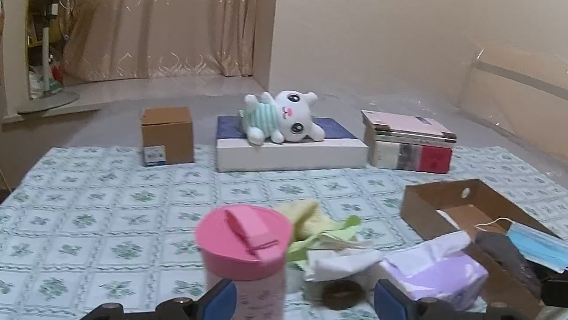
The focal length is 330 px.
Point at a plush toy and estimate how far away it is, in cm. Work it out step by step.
Position in the image: (282, 117)
Endpoints: (240, 120), (313, 115)
Span in the image = √((313 - 240)² + (120 - 115)²) = 73 px
Physical span ≈ 16.4 cm
Depth = focal length · physical span / span in the image = 330 · 16.4 / 73 = 74.1 cm
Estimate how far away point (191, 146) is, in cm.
70.8
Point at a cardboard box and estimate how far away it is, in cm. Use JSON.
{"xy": [166, 127], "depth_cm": 66.4}
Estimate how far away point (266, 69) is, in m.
1.551
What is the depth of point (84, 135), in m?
0.827
